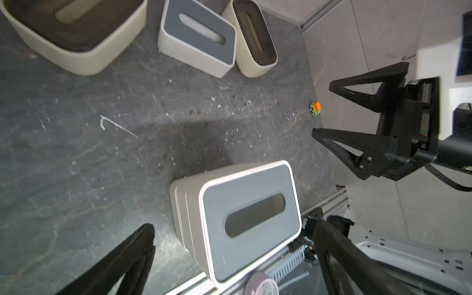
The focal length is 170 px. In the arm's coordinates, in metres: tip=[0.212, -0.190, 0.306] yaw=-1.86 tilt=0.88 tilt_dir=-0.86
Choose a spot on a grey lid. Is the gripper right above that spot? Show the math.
Grey lid: pixel (228, 197)
Going straight down, the gripper lands at: (156, 198)
Gap right in the picture ≈ 0.066 m
Gap up in the picture ≈ 0.010 m
Picture right, in the arm's axes = (cos(yaw), sin(yaw)) = (cos(-1.86), sin(-1.86)) = (-0.285, -0.958)
Picture up, in the arm's axes = (-sin(yaw), cos(yaw)) = (0.958, -0.285)
Move = gap right × picture right + gap up × picture up = 0.066 × (-0.285, -0.958) + 0.010 × (0.958, -0.285) = (-0.009, -0.066) m
New position = tip + move = (0.212, -0.190) + (-0.009, -0.066) = (0.203, -0.256) m
Distance to move = √((-0.009)² + (-0.066)²) = 0.067 m
Lined up (within 0.02 m)? 0.067 ≥ 0.02, so no
